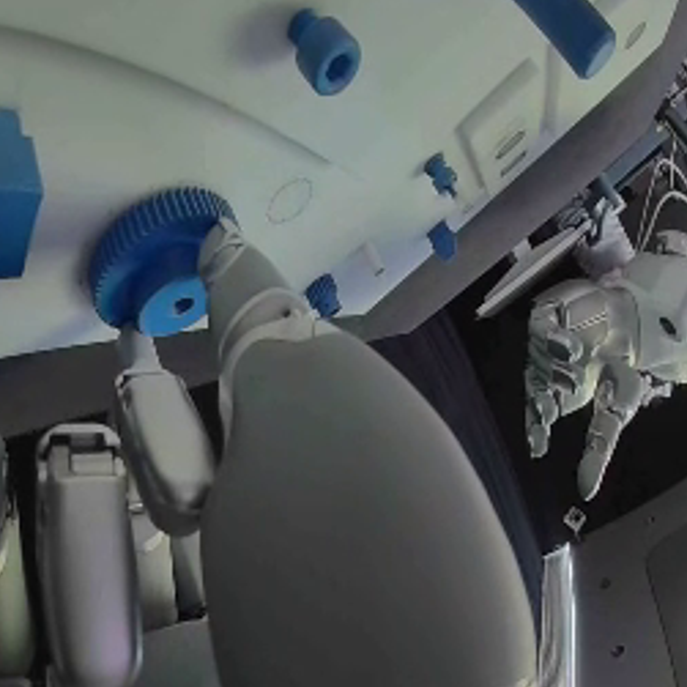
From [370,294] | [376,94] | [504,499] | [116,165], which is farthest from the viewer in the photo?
[504,499]

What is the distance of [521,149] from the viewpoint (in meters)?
0.254

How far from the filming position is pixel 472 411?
2213 millimetres

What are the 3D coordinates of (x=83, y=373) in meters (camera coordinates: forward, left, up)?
(0.163, 0.138, -0.010)

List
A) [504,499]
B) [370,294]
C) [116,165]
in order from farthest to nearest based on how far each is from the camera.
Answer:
1. [504,499]
2. [370,294]
3. [116,165]

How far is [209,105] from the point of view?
94 mm

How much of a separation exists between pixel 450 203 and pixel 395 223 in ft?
0.202

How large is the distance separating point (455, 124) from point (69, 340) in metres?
0.213

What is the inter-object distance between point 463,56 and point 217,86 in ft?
0.371

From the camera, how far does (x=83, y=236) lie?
0.097m

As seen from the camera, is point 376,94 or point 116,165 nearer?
point 116,165

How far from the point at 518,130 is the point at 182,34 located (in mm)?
223

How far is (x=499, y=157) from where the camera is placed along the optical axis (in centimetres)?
24.3

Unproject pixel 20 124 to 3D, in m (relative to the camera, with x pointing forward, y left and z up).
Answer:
(0.053, 0.064, 0.041)

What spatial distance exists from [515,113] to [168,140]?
19.7 centimetres

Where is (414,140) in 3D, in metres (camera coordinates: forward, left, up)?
(0.181, -0.039, 0.081)

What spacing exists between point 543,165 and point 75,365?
16.65 inches

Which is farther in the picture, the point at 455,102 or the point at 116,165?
the point at 455,102

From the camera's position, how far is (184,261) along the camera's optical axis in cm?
11.2

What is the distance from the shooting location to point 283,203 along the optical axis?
159mm

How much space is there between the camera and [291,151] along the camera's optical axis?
134mm

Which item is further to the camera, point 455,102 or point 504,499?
point 504,499

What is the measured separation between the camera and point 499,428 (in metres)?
2.702
